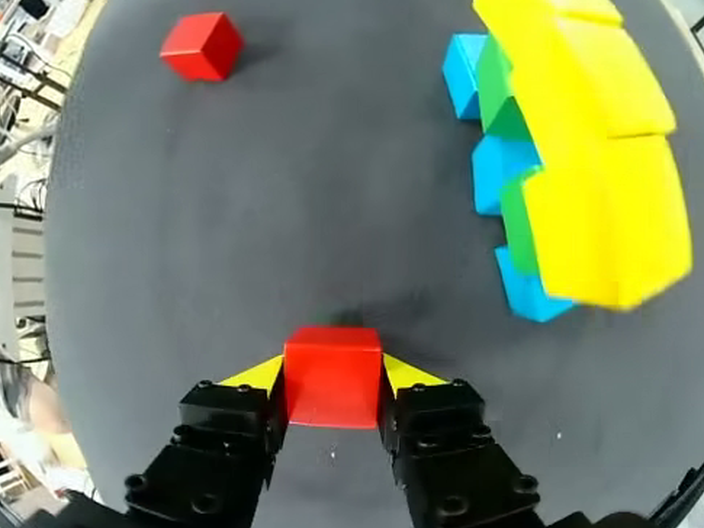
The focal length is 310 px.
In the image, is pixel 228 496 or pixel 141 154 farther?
pixel 141 154

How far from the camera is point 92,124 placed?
14.5 cm

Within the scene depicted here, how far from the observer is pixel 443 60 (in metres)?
0.125

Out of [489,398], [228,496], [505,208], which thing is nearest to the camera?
[228,496]

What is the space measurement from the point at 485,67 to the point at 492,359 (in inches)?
4.69

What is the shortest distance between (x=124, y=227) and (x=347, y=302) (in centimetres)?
13.4

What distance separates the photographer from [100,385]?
142mm

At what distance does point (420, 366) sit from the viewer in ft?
0.417

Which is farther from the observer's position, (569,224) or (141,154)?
(141,154)

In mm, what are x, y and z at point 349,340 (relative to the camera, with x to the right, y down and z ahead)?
(-1, 25, 99)

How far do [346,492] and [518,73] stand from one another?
19.0cm

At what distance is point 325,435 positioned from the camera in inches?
5.13

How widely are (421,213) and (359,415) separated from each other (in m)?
0.084

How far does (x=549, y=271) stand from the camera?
62 millimetres

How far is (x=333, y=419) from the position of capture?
92 millimetres

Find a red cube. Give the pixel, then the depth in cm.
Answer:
(331,374), 9.1 cm

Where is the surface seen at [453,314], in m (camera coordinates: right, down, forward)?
(0.044, 0.022, 0.126)

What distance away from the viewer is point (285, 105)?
0.133m
